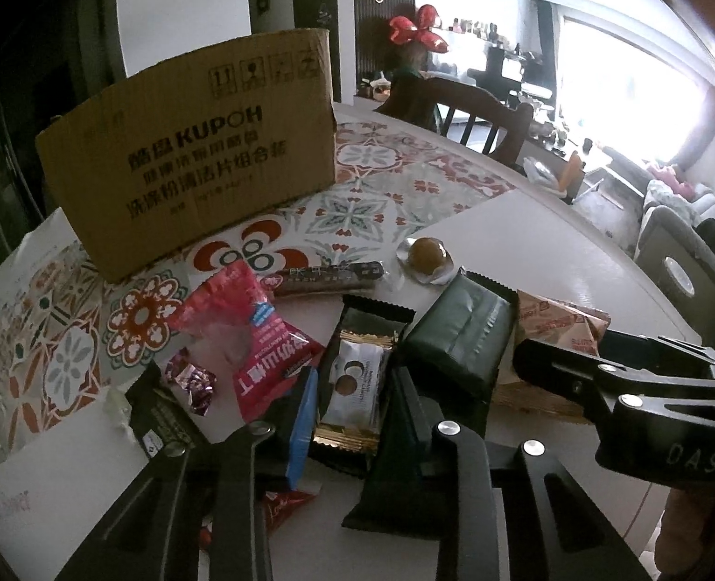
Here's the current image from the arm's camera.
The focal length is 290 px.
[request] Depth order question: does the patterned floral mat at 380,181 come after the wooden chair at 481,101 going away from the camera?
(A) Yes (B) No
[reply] (B) No
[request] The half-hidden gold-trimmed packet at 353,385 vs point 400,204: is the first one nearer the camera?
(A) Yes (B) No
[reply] (A) Yes
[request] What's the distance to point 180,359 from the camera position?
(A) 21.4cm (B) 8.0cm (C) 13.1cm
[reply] (C) 13.1cm
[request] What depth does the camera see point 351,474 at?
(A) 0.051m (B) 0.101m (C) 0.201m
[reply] (B) 0.101m
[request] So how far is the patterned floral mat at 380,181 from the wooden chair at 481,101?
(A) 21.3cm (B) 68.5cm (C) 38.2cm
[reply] (C) 38.2cm
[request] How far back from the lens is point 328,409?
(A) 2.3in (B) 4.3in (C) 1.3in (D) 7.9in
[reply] (B) 4.3in
